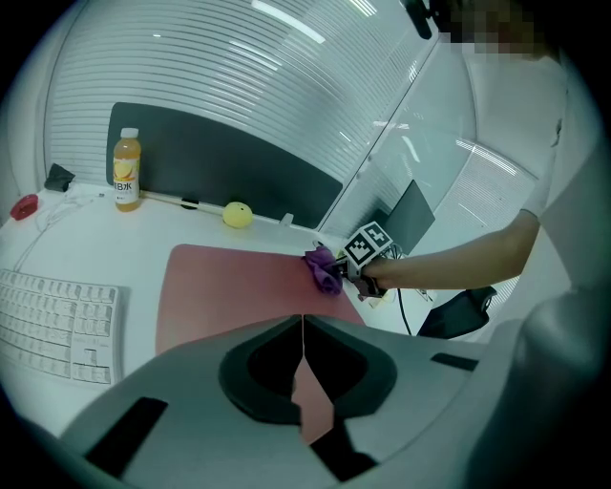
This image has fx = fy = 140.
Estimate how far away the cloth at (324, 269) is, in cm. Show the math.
Real span ≈ 14.6 cm
Opposite edges: (315, 249), (336, 294)
Span in the image = √((336 − 315)² + (294 − 249)²) = 50 px
Depth = focal length × real span / span in the image = 140 × 14.6 / 50 = 40.9 cm
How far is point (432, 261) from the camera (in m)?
0.20
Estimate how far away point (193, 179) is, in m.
0.33
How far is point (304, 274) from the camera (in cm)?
39.7
